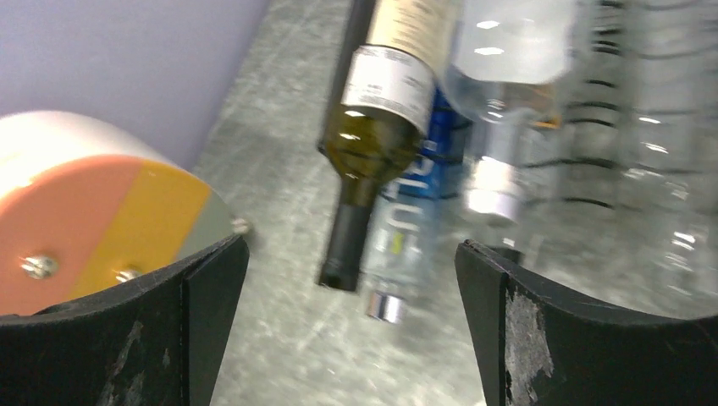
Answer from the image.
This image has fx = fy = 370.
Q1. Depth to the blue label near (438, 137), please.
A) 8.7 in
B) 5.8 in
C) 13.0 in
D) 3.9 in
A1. C)

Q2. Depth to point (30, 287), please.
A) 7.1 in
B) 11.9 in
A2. B)

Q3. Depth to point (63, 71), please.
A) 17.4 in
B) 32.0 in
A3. A)

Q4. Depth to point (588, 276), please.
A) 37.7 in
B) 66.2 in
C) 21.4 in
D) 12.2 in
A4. D)

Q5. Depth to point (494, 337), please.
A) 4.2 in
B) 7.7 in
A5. A)

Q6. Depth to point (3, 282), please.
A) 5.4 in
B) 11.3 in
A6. B)

